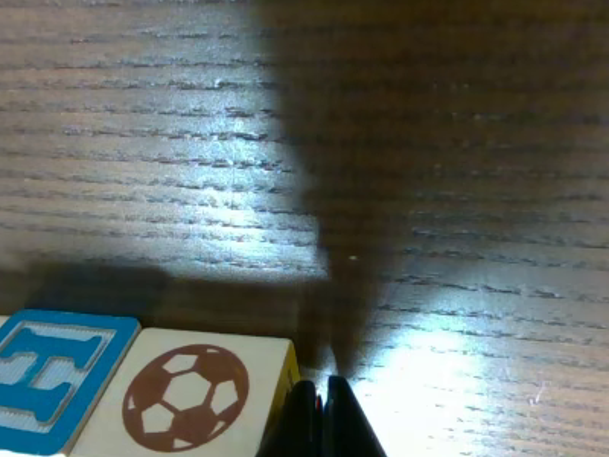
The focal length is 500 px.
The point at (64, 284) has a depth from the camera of 10 cm.
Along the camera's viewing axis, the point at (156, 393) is 9 cm out.
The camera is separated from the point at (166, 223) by 8 cm.
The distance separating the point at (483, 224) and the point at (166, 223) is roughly 5 cm.
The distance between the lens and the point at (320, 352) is 9 cm.
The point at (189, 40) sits 6 cm from the camera.
